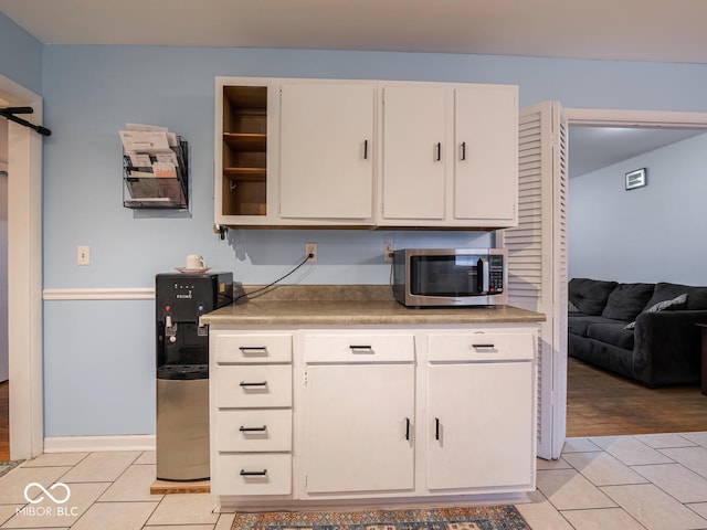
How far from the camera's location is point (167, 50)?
2209 mm

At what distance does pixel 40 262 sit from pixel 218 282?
3.88 ft

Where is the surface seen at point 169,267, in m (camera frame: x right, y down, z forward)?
(-1.11, 0.02, 2.22)

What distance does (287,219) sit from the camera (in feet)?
6.25

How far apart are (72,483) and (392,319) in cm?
184

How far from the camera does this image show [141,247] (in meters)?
2.21

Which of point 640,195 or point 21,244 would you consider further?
point 640,195

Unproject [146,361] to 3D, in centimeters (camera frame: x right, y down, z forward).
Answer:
(-124, 58, 221)

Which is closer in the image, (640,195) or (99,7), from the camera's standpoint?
(99,7)

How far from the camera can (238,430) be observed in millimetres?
1610

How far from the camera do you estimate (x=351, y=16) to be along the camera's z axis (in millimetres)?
1935

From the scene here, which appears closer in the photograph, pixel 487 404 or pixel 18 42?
pixel 487 404

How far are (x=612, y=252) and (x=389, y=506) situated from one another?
4848 mm

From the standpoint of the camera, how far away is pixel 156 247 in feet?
7.27

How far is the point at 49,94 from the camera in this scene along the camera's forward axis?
7.15ft

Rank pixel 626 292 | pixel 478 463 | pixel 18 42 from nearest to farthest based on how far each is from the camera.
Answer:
pixel 478 463
pixel 18 42
pixel 626 292

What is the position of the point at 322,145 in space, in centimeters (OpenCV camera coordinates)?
(-16, -61, 188)

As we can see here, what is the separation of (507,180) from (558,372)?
1.12m

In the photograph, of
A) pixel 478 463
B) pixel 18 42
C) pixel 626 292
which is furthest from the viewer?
pixel 626 292

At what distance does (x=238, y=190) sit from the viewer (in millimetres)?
2160

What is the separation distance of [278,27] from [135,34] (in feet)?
2.73

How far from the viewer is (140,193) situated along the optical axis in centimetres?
213

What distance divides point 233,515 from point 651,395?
3.39m
